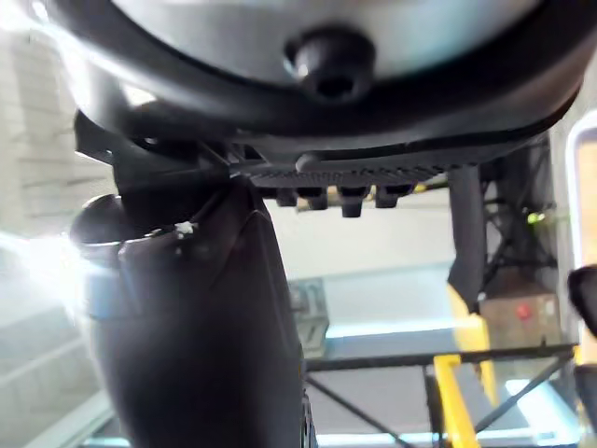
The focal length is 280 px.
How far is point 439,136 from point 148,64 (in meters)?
0.055

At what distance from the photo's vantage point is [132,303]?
2.10 inches

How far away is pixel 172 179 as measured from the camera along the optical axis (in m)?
0.062

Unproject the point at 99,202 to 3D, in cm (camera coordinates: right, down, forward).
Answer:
(-4.7, -0.6, 6.5)

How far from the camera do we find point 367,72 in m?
0.045

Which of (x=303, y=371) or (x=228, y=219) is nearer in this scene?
(x=228, y=219)

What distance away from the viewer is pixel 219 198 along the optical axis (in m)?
0.062

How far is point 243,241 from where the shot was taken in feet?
0.211

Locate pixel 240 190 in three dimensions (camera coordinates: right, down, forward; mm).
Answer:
(-15, -9, 67)

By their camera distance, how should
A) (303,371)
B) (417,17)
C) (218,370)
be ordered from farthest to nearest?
(303,371), (218,370), (417,17)

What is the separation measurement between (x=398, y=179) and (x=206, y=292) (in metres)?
0.061

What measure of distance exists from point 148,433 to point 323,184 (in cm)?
7.5

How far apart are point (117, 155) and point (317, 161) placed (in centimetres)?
4.5

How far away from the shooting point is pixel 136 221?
61 millimetres

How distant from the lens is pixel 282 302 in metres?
0.075

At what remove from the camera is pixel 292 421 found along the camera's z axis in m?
0.080

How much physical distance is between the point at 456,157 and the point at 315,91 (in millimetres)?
40

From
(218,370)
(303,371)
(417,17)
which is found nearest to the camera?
(417,17)

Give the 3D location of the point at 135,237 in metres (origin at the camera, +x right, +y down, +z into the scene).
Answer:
(-0.036, 0.002, 0.060)

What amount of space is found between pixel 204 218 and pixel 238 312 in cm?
2.2

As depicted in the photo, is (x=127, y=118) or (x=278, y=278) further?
(x=278, y=278)

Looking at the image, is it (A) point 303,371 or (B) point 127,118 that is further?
(A) point 303,371

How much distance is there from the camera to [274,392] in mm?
74
